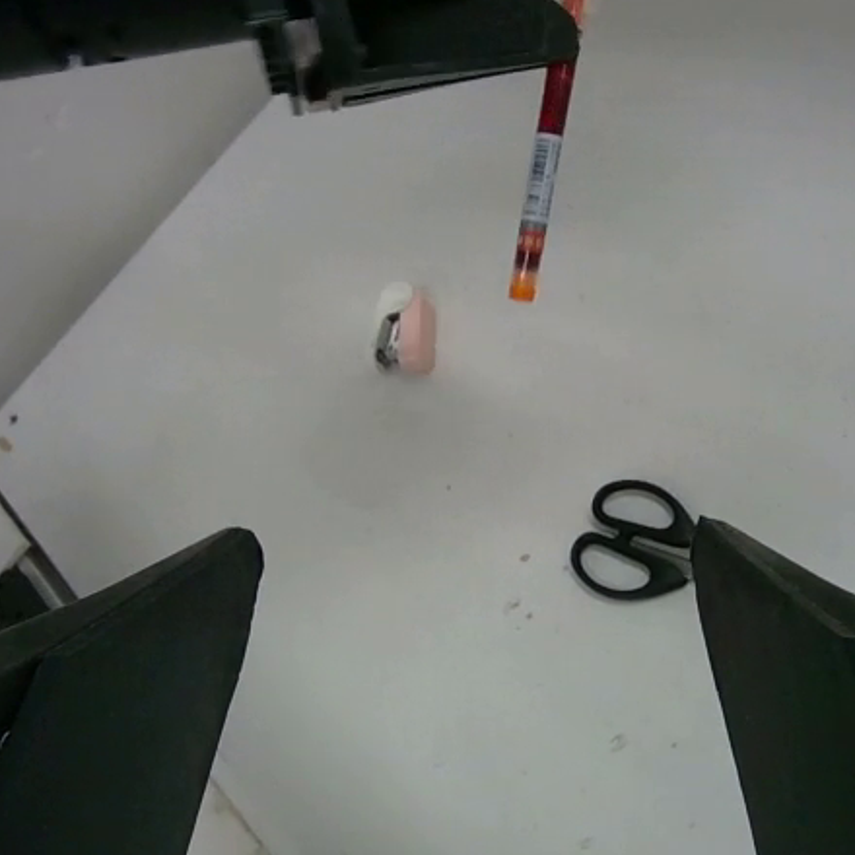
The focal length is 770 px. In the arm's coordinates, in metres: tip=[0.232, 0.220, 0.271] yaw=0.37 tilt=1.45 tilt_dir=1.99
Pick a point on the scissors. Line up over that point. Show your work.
Scissors: pixel (659, 552)
Spot straight below the gripper: (701, 759)
Error right in the image ≈ -0.005 m
Error up in the image ≈ 0.098 m
Image right, in the arm's axes = (cos(yaw), sin(yaw)) = (cos(0.37), sin(0.37)) = (0.932, 0.362)
Image up, in the arm's axes = (-sin(yaw), cos(yaw)) = (-0.362, 0.932)
Move = error right · image right + error up · image up = -0.005 · (0.932, 0.362) + 0.098 · (-0.362, 0.932) = (-0.040, 0.090) m
Goal = tip + move = (0.232, 0.220) + (-0.040, 0.090) = (0.192, 0.310) m
Length of the move = √((-0.040)² + 0.090²) = 0.098 m
Lined up to begin with (within 0.02 m)? 0.098 ≥ 0.02, so no
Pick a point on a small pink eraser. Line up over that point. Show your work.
Small pink eraser: pixel (416, 325)
Spot straight below the gripper: (701, 759)
Error right in the image ≈ -0.138 m
Error up in the image ≈ 0.271 m
Image right, in the arm's axes = (cos(yaw), sin(yaw)) = (cos(0.37), sin(0.37)) = (0.932, 0.362)
Image up, in the arm's axes = (-sin(yaw), cos(yaw)) = (-0.362, 0.932)
Move = error right · image right + error up · image up = -0.138 · (0.932, 0.362) + 0.271 · (-0.362, 0.932) = (-0.227, 0.203) m
Goal = tip + move = (0.232, 0.220) + (-0.227, 0.203) = (0.005, 0.423) m
Length of the move = √((-0.227)² + 0.203²) = 0.305 m
Lined up to begin with (within 0.02 m)? 0.305 ≥ 0.02, so no
